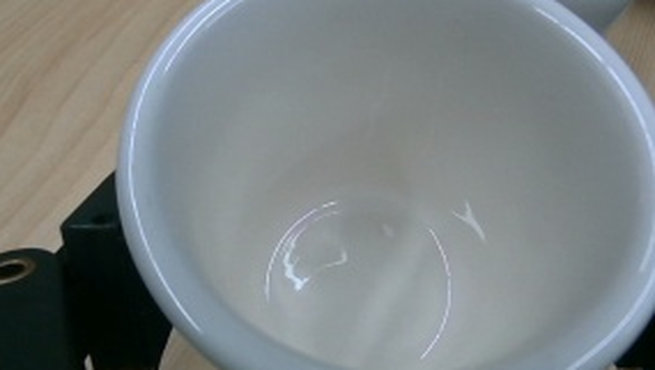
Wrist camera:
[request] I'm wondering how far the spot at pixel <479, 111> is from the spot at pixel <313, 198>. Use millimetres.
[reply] 44 millimetres.
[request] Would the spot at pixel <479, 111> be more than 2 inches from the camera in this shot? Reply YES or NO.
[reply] YES.
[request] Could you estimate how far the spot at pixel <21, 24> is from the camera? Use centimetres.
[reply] 23.3 centimetres.
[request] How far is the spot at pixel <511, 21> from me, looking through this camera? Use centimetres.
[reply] 9.1 centimetres.
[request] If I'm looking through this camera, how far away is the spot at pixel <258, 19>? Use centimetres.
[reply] 9.1 centimetres.
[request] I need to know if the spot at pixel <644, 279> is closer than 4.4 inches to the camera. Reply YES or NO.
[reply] YES.
